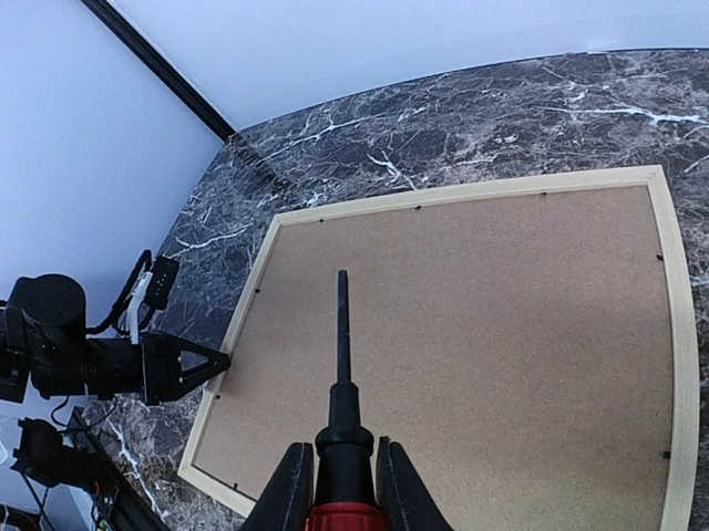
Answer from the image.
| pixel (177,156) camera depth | 788 mm |
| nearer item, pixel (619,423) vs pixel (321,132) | pixel (619,423) |
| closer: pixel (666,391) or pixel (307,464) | pixel (307,464) |
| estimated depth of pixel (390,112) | 526 mm |
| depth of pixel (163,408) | 449 mm |
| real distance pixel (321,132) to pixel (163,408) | 486 mm |
